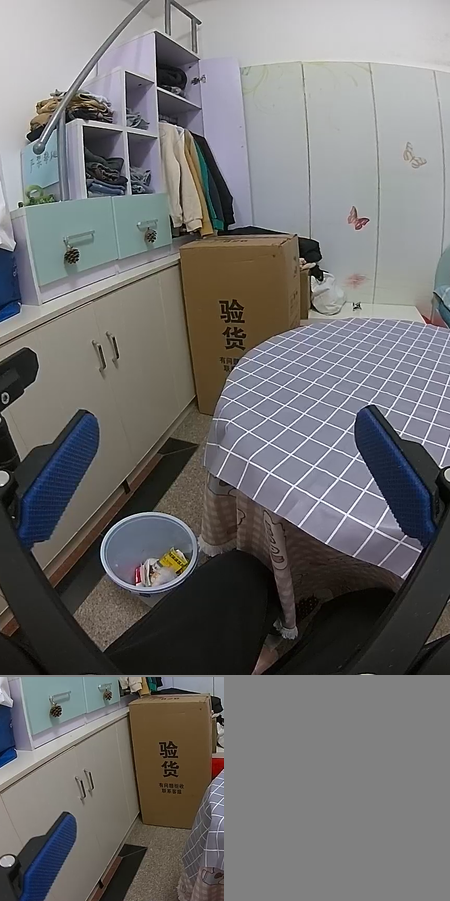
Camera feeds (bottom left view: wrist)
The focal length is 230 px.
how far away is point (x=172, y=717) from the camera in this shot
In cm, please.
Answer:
approximately 113.4 centimetres
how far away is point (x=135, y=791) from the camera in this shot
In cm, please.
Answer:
approximately 148.5 centimetres
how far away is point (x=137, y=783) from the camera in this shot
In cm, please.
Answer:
approximately 151.4 centimetres
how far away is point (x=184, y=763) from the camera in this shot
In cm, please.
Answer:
approximately 124.0 centimetres
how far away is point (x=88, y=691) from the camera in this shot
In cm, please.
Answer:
approximately 105.1 centimetres
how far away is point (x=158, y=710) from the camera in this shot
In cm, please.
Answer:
approximately 114.4 centimetres
